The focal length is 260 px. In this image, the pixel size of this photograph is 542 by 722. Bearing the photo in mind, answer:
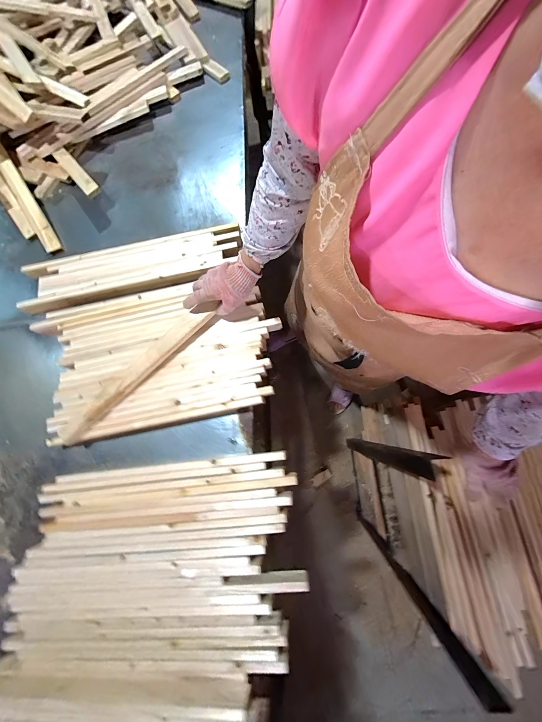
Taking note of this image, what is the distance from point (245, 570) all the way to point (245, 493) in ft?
0.410

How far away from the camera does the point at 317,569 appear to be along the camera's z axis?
3.259 feet

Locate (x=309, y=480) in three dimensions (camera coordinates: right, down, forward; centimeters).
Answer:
(16.5, 51.5, 111.2)

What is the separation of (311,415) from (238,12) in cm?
149.2

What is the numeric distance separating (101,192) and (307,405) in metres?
1.045

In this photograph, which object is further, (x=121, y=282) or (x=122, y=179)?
(x=122, y=179)

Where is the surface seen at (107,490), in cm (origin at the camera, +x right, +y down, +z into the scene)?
(-33.9, 26.8, 53.4)

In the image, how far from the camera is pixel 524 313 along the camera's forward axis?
17.3 cm

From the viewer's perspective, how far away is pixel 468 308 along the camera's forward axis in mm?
184

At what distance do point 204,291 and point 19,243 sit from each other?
691 mm

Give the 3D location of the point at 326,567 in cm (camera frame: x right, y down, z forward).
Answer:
(21.6, 80.2, 100.2)

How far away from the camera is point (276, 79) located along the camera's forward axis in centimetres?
17.7

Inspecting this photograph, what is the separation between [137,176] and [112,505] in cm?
88.6

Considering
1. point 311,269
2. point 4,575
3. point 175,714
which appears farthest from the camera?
point 4,575

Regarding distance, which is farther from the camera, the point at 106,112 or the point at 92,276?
the point at 106,112

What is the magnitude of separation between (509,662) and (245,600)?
565 mm

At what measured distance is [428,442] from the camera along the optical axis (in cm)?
61.9

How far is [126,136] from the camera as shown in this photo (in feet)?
2.678

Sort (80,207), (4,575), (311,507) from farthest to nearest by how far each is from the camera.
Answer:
(311,507) → (80,207) → (4,575)

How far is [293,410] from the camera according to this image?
115.5 centimetres

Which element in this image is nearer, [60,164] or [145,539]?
[145,539]

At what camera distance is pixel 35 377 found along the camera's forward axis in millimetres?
623

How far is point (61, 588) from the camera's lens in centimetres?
48.8
